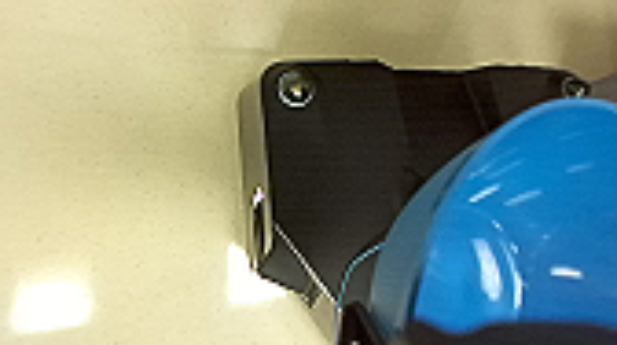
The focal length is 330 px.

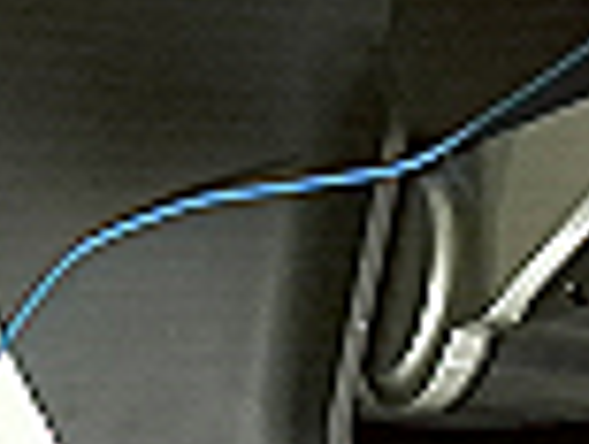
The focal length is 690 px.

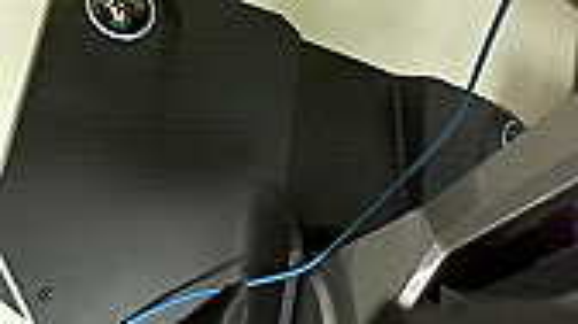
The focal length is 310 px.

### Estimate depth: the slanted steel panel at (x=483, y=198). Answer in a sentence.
Looking through the camera, the slanted steel panel at (x=483, y=198) is about 7.1 inches away.

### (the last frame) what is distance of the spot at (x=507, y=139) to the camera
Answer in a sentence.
In camera coordinates, the spot at (x=507, y=139) has a depth of 18.7 inches.

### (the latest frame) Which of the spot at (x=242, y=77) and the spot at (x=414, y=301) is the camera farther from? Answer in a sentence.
Between the spot at (x=242, y=77) and the spot at (x=414, y=301), the greater distance from the camera belongs to the spot at (x=242, y=77).

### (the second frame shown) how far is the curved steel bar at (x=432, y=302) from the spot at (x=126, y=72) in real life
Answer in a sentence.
The straight-line distance between the spot at (x=126, y=72) and the curved steel bar at (x=432, y=302) is 7.0 inches.

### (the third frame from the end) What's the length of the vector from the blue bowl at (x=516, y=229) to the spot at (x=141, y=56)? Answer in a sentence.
The vector from the blue bowl at (x=516, y=229) to the spot at (x=141, y=56) has a length of 32.0 inches.

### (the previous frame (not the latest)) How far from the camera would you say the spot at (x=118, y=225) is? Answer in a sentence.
The spot at (x=118, y=225) appears at a camera distance of 13.1 inches.

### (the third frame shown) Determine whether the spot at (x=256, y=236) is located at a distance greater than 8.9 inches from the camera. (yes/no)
Yes.

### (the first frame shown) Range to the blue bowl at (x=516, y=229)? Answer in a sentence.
Seen from the camera, the blue bowl at (x=516, y=229) lies at a depth of 6.8 inches.

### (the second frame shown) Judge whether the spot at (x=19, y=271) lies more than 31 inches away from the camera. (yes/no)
No.

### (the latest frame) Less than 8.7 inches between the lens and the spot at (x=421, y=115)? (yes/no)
No.

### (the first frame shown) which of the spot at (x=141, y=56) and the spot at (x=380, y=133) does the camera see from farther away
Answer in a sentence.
For the spot at (x=141, y=56) versus the spot at (x=380, y=133), the deeper object is the spot at (x=141, y=56).

